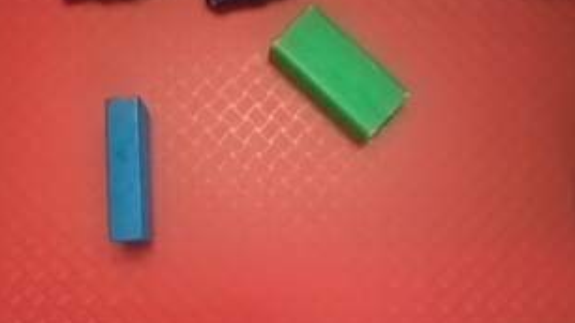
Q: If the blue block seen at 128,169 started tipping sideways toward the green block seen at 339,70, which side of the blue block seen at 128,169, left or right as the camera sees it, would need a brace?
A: Right.
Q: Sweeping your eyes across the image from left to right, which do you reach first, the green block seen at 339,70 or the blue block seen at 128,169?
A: The blue block.
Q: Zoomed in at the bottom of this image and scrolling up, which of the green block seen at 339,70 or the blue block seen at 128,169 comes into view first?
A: The blue block.
